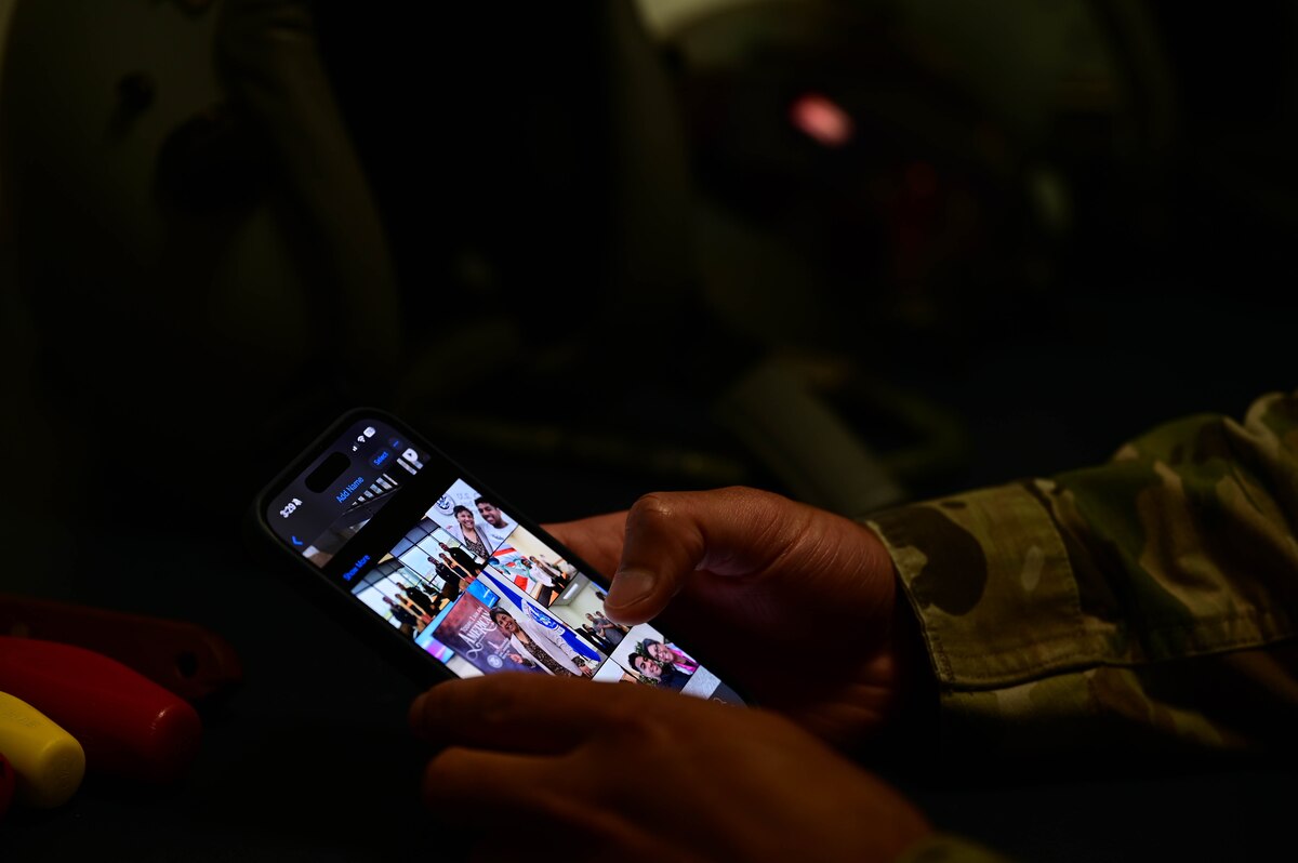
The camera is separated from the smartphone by 395 mm.
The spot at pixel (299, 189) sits 485 mm from the camera.
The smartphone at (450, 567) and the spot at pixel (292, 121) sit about 160 mm from each other.
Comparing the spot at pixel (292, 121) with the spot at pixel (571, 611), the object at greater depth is the spot at pixel (292, 121).
